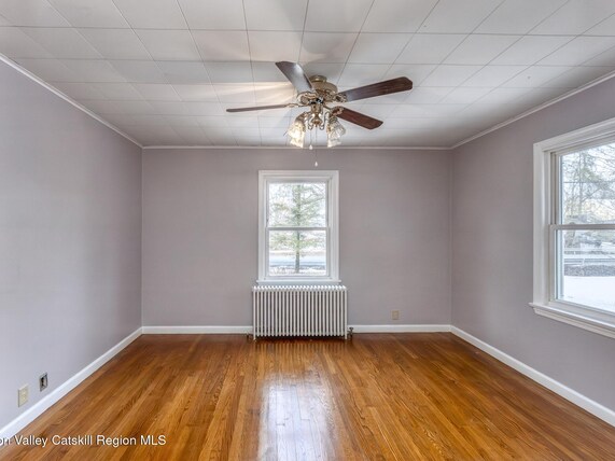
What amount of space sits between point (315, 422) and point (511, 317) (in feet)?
7.44

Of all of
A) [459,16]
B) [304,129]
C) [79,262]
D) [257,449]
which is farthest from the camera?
[79,262]

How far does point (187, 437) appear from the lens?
2115 mm

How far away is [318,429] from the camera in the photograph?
221cm

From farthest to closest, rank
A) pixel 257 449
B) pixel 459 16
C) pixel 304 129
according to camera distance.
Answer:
pixel 304 129 > pixel 257 449 > pixel 459 16

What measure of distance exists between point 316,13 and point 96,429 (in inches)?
115

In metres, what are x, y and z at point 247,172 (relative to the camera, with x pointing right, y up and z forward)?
(-0.79, 0.75, 4.24)

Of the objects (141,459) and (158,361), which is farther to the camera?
(158,361)

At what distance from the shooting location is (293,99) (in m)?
2.72

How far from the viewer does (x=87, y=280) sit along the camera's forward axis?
3.02 meters

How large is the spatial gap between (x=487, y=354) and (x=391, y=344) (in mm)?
1019

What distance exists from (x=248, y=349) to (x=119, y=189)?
2293 millimetres

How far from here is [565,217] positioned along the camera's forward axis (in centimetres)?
275

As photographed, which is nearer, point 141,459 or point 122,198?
point 141,459

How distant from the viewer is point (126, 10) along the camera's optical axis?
5.38 ft

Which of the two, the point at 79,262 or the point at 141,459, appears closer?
the point at 141,459

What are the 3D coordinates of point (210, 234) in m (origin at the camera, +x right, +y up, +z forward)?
(-1.26, -0.05, 4.21)

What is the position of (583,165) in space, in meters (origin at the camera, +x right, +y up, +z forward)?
(2.22, 0.53, 2.60)

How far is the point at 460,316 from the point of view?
4.13 m

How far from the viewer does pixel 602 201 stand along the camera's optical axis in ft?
8.00

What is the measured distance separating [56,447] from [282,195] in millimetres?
3190

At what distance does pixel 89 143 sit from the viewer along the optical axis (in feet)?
9.99

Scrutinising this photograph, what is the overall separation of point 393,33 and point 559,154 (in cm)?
201
